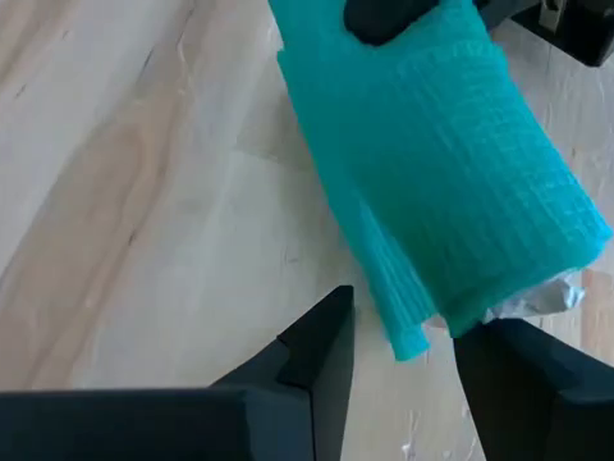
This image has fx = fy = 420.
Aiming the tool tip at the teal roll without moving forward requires 0.8 cm right and 3.2 cm up.
